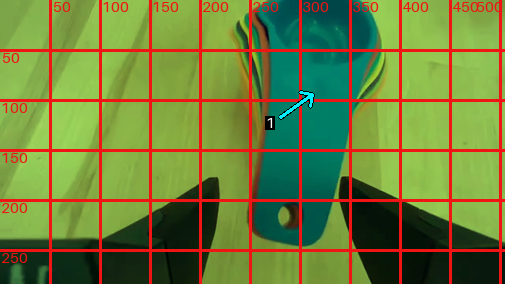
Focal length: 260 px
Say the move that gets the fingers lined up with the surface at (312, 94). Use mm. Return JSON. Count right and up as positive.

{"right_mm": 12, "up_mm": 39}

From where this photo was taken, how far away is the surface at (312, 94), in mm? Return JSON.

{"estimate_mm": 100}

